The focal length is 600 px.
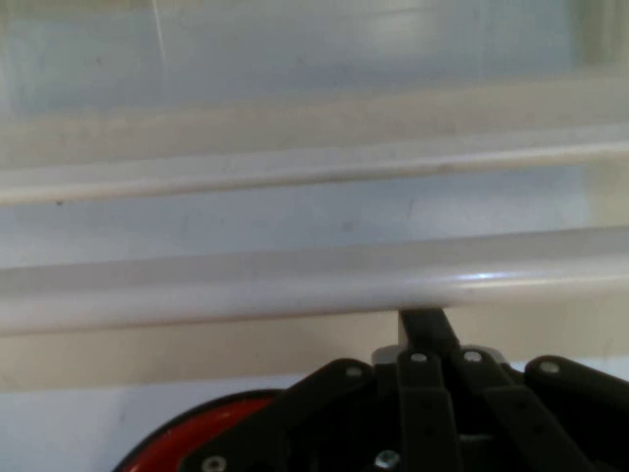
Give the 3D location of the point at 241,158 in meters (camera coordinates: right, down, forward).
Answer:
(-0.019, -0.020, 0.152)

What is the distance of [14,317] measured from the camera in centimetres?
17.7

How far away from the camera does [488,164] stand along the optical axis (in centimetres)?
14.9

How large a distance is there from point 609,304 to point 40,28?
0.339m

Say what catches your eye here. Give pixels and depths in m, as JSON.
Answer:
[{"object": "handle", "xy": [294, 279], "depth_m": 0.176}]

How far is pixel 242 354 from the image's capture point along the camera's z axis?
0.304 metres

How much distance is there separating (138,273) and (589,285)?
13.3 centimetres

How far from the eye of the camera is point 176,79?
0.331 metres

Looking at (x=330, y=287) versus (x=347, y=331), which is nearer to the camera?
(x=330, y=287)

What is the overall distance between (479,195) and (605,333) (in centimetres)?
9.1

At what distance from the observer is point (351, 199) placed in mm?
316

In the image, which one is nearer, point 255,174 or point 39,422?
point 255,174

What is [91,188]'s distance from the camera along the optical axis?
0.488 ft

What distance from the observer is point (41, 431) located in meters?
0.297

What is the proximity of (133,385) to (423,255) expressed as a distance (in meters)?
0.187

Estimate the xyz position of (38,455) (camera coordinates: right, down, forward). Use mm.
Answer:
(-134, 107, 293)

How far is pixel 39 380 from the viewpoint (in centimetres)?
30.4
